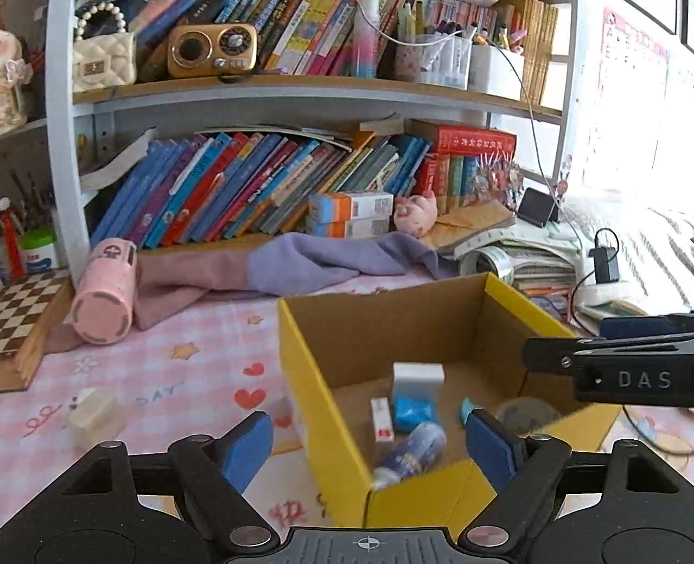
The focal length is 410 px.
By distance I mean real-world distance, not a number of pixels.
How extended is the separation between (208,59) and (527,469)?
626 millimetres

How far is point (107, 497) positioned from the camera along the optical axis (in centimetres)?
6.2

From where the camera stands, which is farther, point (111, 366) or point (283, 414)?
point (111, 366)

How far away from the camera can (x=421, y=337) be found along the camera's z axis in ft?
1.43

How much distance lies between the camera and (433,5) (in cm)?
64.5

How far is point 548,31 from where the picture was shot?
0.68 meters

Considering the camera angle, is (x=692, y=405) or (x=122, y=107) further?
(x=122, y=107)

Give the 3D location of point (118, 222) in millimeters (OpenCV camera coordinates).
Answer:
(-399, -112, 623)

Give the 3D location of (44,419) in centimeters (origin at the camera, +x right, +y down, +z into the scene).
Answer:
(-34.1, 14.1, 33.9)

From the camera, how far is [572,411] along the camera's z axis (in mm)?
319

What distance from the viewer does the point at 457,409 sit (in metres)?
0.40

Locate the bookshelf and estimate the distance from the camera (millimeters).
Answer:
(315,91), 625 millimeters

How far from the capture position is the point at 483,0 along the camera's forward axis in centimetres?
62.9

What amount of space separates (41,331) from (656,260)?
1.60m

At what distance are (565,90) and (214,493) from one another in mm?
912

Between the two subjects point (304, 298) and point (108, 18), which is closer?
point (304, 298)

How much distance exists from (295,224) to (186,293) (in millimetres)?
253

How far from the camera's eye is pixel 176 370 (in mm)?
438
